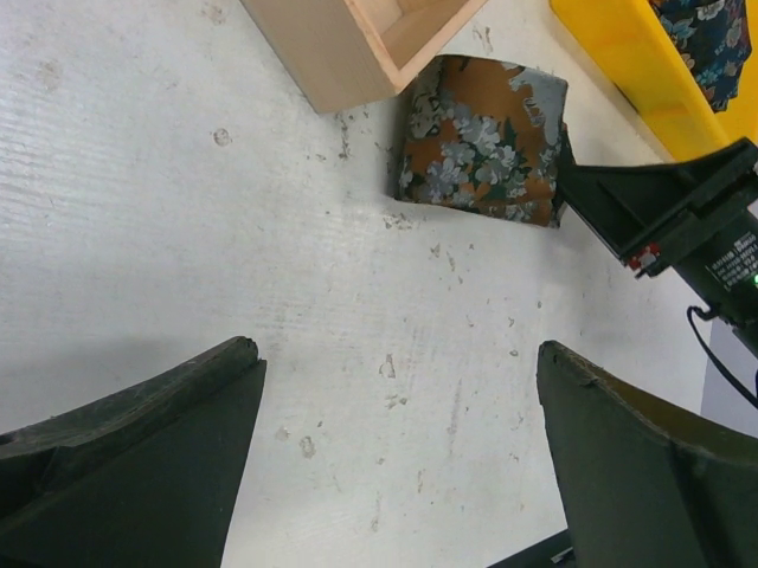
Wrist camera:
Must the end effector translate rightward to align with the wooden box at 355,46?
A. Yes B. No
B
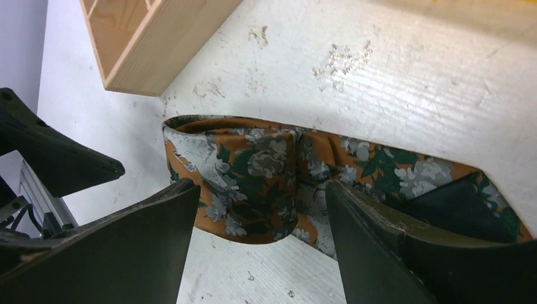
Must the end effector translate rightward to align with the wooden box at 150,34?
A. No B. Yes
A
